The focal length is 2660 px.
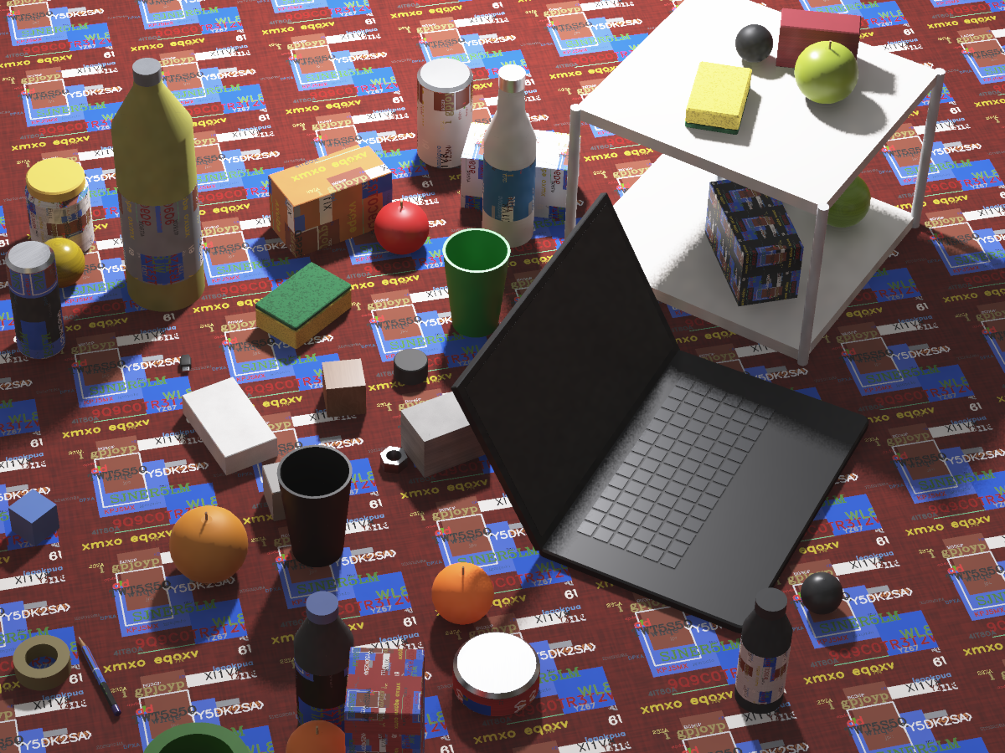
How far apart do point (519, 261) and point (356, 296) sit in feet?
0.646

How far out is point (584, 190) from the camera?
3165mm

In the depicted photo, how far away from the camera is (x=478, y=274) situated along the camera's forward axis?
9.493 ft

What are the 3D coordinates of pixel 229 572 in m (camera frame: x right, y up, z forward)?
(-0.275, -0.197, 2.669)

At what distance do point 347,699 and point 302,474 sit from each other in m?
0.426

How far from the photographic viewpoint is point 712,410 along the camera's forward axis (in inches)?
113.29

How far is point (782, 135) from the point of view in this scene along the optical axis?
288.5cm

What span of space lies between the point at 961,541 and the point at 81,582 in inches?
35.74

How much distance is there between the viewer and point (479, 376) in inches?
104.65

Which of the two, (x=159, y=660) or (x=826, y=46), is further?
(x=826, y=46)

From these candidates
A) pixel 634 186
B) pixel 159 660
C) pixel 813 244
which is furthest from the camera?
pixel 634 186

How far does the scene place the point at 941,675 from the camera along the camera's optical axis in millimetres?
2630

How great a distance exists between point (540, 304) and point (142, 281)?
49.5 centimetres

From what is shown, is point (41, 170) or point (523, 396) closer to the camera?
point (523, 396)

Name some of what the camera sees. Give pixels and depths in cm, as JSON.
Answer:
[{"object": "plug", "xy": [185, 363], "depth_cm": 292.2}, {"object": "sponge", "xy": [718, 98], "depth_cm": 288.9}]

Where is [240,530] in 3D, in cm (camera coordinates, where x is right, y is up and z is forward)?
(-26.3, -15.6, 267.4)

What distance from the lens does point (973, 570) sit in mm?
2733

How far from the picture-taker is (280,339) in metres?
2.960
